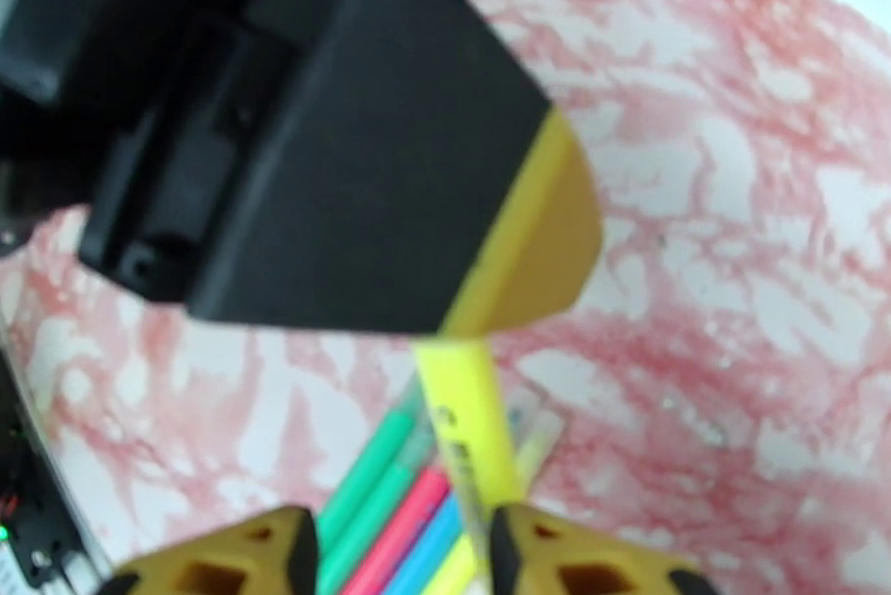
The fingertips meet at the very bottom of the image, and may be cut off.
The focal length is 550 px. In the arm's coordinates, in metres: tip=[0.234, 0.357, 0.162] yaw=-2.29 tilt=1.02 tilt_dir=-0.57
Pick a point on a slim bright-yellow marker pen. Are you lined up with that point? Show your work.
Slim bright-yellow marker pen: at (470, 415)
Where the gripper would land if lowered straight down: (494, 545)
Error right in the picture ≈ 0.010 m (measured parallel to the ground, though from here the point appears left of the landing spot)
Error up in the picture ≈ 0.022 m
Picture right, in the arm's axes = (cos(yaw), sin(yaw)) = (cos(-2.29), sin(-2.29)) = (-0.659, -0.752)
Picture up, in the arm's axes = (-sin(yaw), cos(yaw)) = (0.752, -0.659)
Move = error right · picture right + error up · picture up = 0.010 · (-0.659, -0.752) + 0.022 · (0.752, -0.659) = (0.010, -0.022) m
New position = tip + move = (0.234, 0.357) + (0.010, -0.022) = (0.244, 0.335) m
Length of the move = √(0.010² + (-0.022)²) = 0.024 m
Lined up (within 0.02 m)? 0.024 ≥ 0.02, so no
